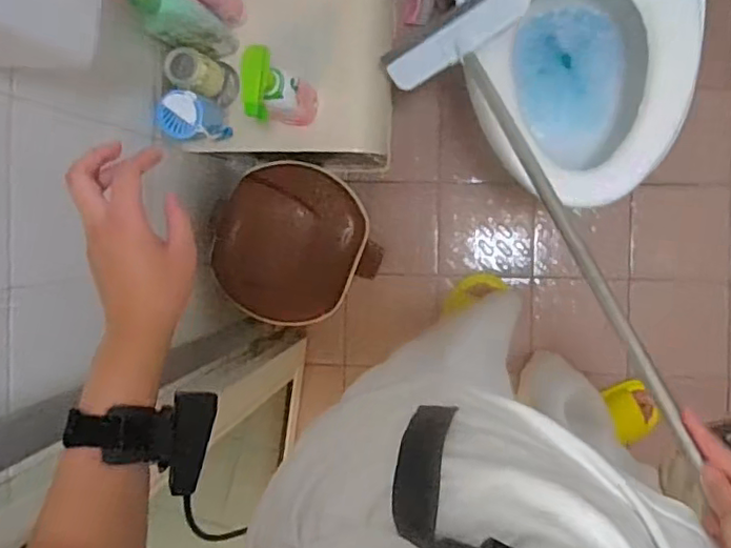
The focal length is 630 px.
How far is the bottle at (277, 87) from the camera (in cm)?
92.6
